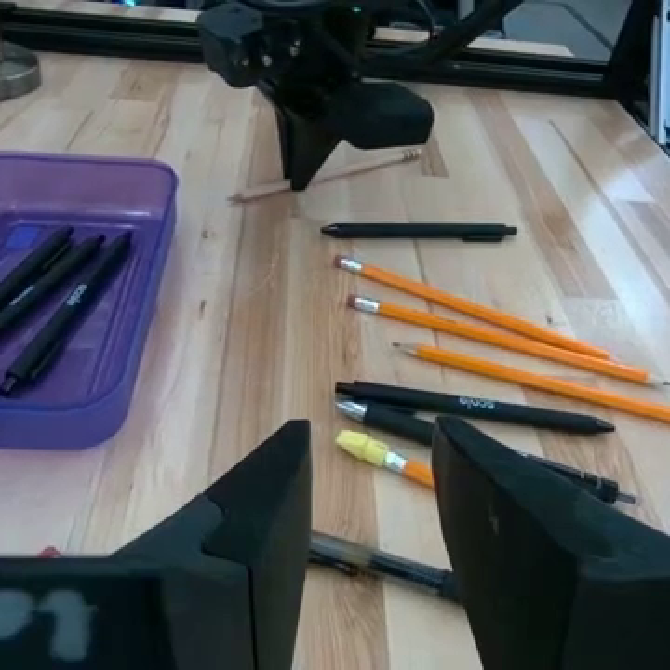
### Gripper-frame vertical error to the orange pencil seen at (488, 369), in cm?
It's 7.3 cm down in the gripper's frame.

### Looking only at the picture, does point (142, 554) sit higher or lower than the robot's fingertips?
In the picture, point (142, 554) appears lower than the robot's fingertips.

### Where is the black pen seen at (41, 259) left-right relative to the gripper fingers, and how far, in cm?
Just about 17.9 cm to the left.

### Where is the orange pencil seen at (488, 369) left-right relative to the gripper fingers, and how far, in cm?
Just about 8.0 cm to the right.

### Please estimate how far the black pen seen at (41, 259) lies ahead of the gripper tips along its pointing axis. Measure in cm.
About 25.4 cm, forward only.

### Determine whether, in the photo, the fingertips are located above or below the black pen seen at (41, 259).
In the photo, the fingertips are below the black pen seen at (41, 259).

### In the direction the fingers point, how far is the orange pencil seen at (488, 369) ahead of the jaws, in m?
0.212 m from the fingertips.

